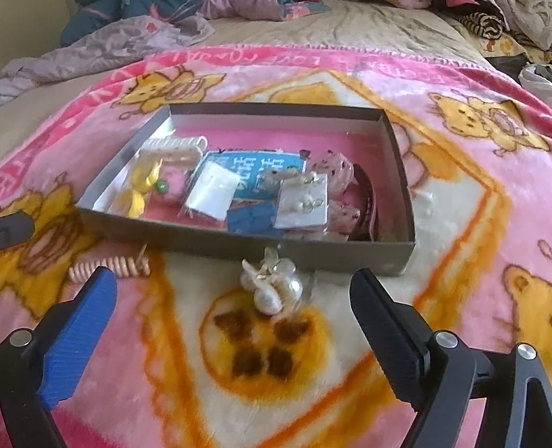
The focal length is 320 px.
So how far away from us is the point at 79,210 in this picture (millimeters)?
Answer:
265 mm
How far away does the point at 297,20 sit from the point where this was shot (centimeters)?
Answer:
101.5 cm
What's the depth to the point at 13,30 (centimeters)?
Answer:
146.6 cm
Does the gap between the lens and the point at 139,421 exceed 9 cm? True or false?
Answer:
True
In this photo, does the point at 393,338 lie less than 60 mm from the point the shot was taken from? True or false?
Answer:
False
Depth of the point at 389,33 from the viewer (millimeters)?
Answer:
851 mm
